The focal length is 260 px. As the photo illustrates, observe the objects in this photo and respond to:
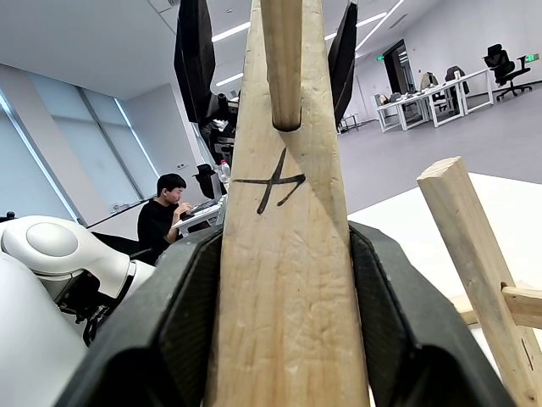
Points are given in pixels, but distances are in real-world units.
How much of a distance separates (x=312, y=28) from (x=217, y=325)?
129mm

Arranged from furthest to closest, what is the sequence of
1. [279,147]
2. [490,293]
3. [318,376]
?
[490,293] > [279,147] > [318,376]

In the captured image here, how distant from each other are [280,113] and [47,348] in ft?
0.795

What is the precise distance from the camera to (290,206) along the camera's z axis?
0.278 ft

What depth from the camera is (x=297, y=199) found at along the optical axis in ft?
0.280

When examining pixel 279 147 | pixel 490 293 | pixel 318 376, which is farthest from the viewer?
pixel 490 293

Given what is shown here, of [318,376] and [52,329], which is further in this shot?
[52,329]

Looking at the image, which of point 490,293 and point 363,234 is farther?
point 490,293

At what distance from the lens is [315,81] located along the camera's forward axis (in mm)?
103

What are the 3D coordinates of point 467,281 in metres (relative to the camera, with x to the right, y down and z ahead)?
(0.128, 0.045, 0.177)

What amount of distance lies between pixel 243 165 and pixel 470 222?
0.522 ft

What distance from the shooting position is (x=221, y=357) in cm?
6.9

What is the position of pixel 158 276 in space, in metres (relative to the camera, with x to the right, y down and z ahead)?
(-0.029, 0.015, 0.062)

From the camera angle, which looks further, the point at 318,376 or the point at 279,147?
the point at 279,147

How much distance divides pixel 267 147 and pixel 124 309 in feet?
0.216

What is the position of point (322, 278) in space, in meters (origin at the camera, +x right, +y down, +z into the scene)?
(0.012, 0.018, 0.075)

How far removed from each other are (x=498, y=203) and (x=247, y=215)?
0.632 metres

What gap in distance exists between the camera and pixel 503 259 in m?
0.178

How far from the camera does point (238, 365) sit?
6.8 centimetres

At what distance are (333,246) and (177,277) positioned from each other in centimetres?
4.5

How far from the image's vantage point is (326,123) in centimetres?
9.7

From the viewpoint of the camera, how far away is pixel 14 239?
233 millimetres

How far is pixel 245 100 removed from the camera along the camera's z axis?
104 mm
